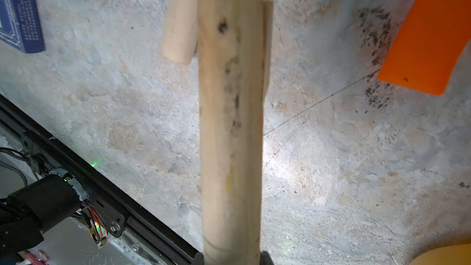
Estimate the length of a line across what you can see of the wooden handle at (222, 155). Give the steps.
True size ≈ 2.0 cm
Endpoints: (200, 155), (262, 155)
Size in the image = 262 − 200 = 62 px
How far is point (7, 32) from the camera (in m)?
0.19
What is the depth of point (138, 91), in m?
0.19
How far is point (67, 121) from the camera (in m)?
0.25
